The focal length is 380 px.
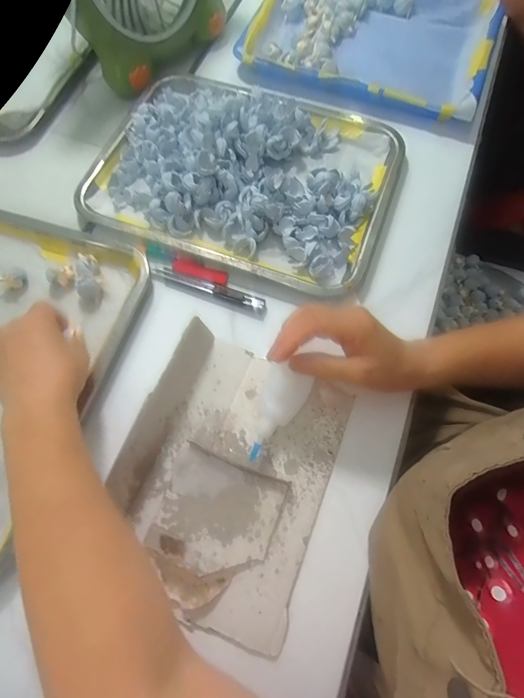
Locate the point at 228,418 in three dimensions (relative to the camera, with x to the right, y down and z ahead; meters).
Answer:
(-0.033, 0.068, 0.369)

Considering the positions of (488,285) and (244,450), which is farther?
(488,285)

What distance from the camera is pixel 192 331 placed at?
0.357 meters

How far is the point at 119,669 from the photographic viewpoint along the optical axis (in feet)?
0.605

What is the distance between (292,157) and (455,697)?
502mm

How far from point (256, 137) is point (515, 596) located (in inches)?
18.92

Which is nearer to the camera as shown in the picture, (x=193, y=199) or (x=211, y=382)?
(x=211, y=382)

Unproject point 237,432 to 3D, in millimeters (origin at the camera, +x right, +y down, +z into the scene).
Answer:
(-23, 80, 362)

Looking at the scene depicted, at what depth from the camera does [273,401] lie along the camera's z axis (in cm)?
35.0

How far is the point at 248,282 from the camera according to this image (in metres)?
0.426

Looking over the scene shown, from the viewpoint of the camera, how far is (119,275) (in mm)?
427

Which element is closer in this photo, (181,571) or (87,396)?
(181,571)

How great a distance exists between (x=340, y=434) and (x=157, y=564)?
195 millimetres

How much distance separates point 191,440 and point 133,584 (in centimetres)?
14.9

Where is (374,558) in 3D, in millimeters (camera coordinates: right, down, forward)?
(92, 171, 309)

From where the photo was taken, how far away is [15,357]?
289 millimetres

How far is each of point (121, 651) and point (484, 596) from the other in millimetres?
200

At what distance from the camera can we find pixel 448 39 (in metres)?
0.543

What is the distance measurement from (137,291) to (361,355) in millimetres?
240

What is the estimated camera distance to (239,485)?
1.122 feet

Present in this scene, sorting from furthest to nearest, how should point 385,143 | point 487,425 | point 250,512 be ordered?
point 385,143 → point 250,512 → point 487,425

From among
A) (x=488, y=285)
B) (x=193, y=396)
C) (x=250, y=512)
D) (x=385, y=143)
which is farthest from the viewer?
(x=488, y=285)

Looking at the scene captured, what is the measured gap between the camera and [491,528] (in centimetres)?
23.9
